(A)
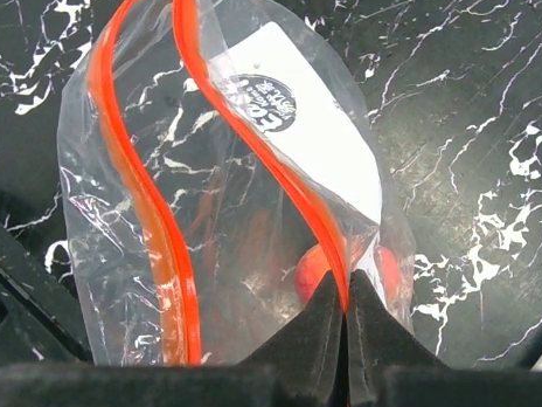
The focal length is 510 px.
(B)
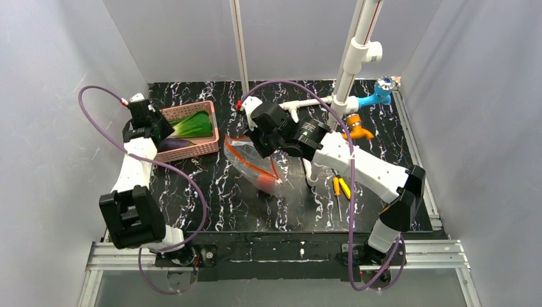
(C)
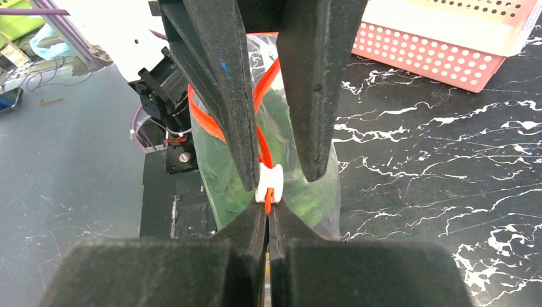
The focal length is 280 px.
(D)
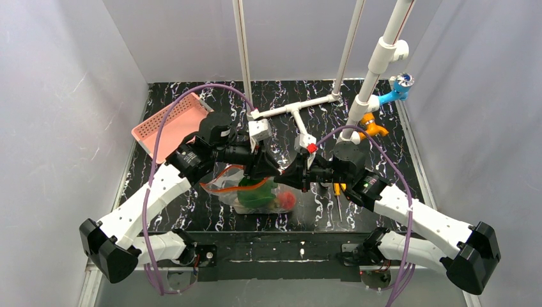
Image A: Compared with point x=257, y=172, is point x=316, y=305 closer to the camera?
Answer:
yep
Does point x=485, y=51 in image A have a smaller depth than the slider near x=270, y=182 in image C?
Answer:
nope
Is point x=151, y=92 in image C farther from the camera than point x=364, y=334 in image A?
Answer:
yep
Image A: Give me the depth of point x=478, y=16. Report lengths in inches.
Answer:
14.4 inches
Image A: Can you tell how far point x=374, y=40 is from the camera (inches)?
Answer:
14.9 inches
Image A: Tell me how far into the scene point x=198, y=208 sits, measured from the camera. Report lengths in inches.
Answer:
15.7 inches
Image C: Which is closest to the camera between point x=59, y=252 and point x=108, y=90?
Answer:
point x=59, y=252
